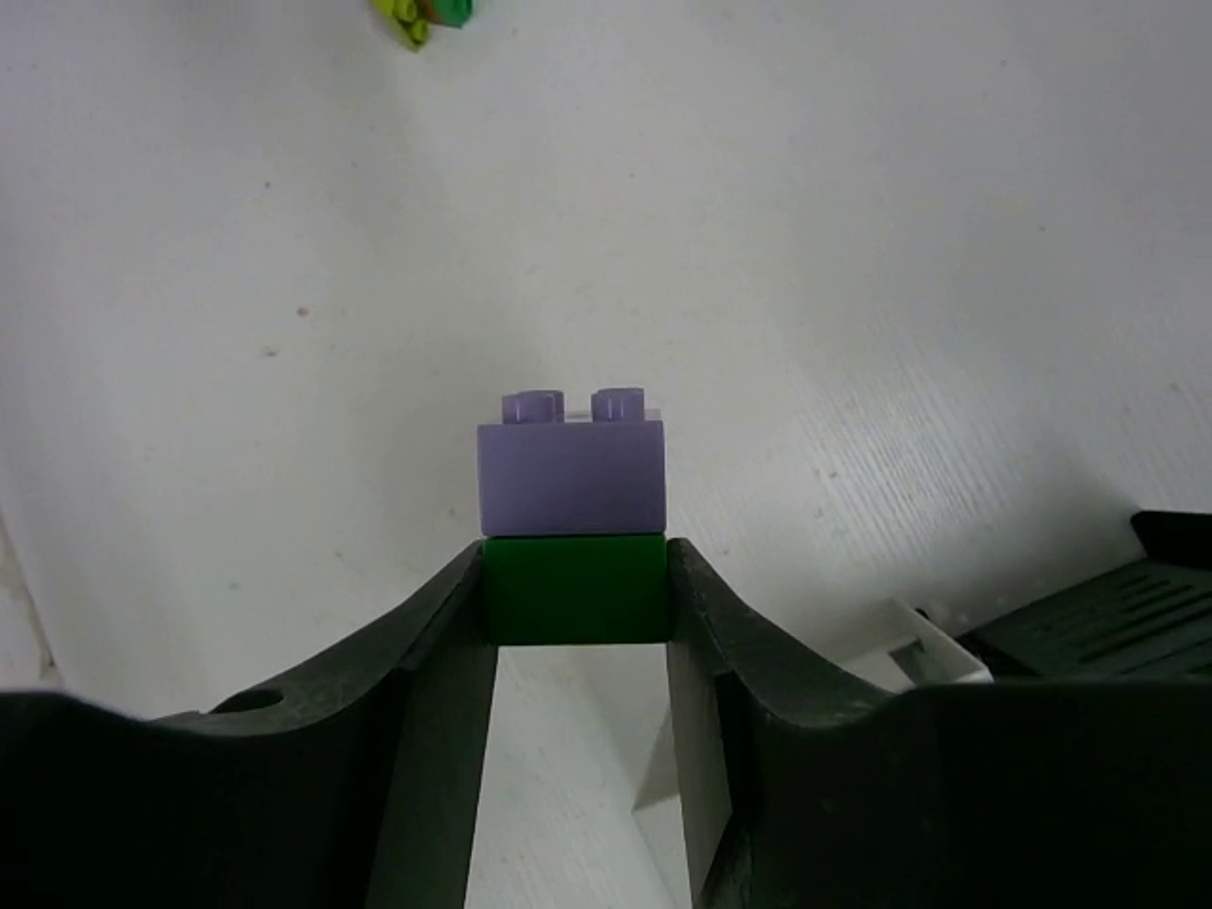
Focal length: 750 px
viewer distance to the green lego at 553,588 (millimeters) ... 129
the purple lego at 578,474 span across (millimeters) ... 21
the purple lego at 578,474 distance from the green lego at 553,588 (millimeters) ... 20
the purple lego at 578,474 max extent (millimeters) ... 31
